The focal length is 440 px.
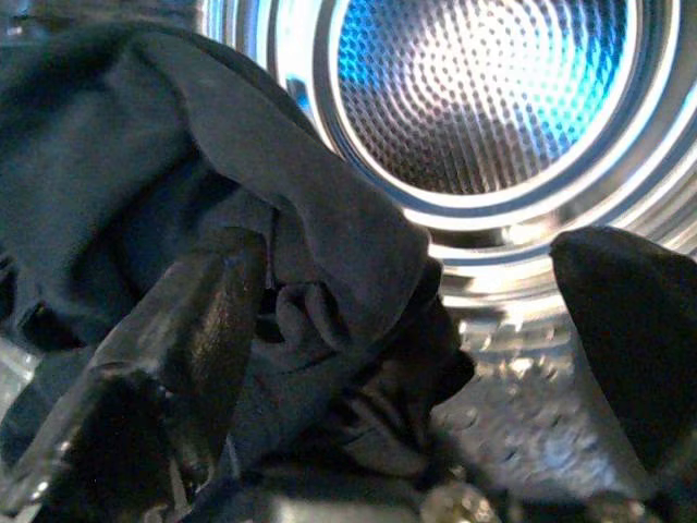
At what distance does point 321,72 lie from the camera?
51.9 cm

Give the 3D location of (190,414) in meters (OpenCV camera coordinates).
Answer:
(-0.022, 0.023, 0.061)

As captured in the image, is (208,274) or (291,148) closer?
(208,274)

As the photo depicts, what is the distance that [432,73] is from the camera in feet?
1.574

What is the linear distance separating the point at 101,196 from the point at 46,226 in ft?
0.065

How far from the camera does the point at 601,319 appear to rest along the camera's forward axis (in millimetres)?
81

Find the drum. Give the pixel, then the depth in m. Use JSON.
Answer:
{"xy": [479, 98], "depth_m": 0.468}

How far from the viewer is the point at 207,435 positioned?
65 millimetres

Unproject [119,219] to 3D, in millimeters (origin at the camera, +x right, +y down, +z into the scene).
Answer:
(-69, -10, 132)

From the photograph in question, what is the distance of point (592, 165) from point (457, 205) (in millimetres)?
142

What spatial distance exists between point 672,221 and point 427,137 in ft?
0.832

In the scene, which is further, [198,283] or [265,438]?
[265,438]

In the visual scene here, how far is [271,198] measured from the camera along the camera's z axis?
122 millimetres

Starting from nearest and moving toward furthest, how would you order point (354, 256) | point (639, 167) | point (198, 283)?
point (198, 283), point (354, 256), point (639, 167)

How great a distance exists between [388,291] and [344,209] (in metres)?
0.028

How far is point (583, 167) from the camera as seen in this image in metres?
0.445

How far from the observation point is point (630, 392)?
0.074m

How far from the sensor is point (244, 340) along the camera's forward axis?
8.0 cm
